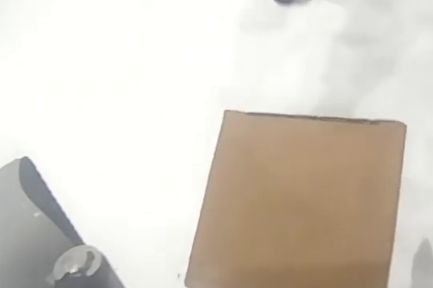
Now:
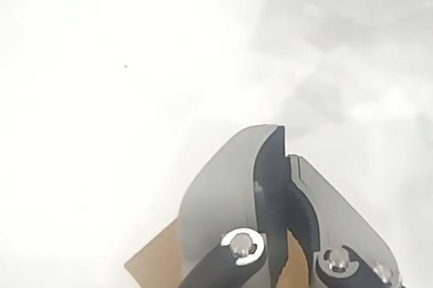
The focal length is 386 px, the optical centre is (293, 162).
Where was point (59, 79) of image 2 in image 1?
[121, 8]
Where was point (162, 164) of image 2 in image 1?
[215, 72]
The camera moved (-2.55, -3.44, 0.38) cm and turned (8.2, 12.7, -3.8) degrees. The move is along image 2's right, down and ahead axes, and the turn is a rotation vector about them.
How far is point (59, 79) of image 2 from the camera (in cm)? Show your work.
Same point in image 1: (121, 8)
Lens distortion: too large to triangulate
Depth ≈ 30.5 cm
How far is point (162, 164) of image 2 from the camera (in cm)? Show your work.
Same point in image 1: (215, 72)
Lens distortion: small
Without the rotation = (215, 72) rotated by (-8.2, -12.7, 3.8) degrees = (128, 117)
Disparity in y = 117 - 164 = -47 px
Pixels from centre = 117 - 162 = -45 px
Depth = (focal length × move down - pixels from centre × move ahead) / disparity = (386 × (-3.44) - (-45) × 0.38) / (-47) = (-1327.84 - (-17.1)) / (-47) = -1310.74 / (-47) = 27.9 cm
